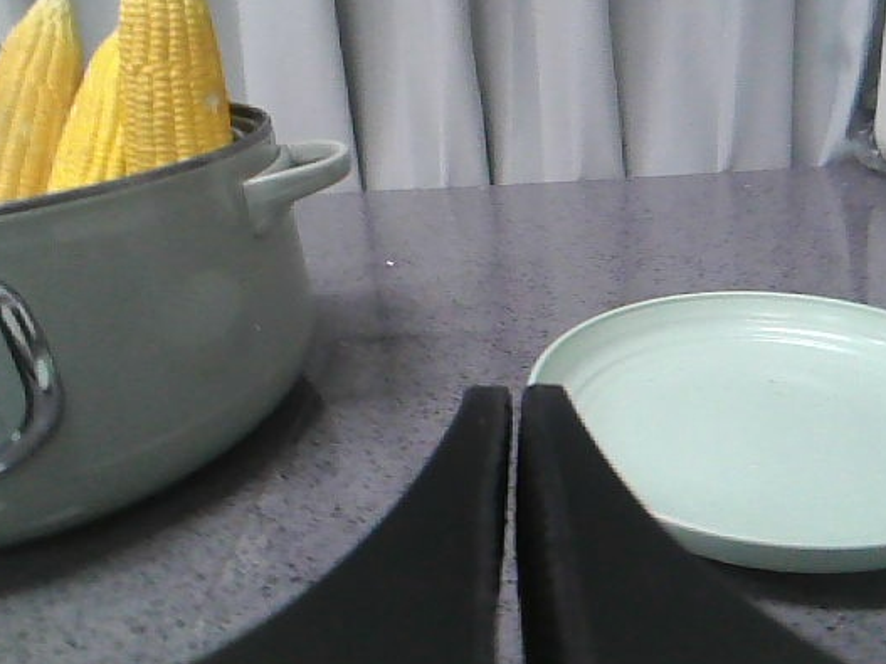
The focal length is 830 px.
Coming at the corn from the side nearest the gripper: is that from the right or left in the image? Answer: Right.
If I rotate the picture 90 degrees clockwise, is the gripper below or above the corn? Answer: Below.
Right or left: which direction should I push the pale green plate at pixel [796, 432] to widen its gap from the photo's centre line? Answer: Right.
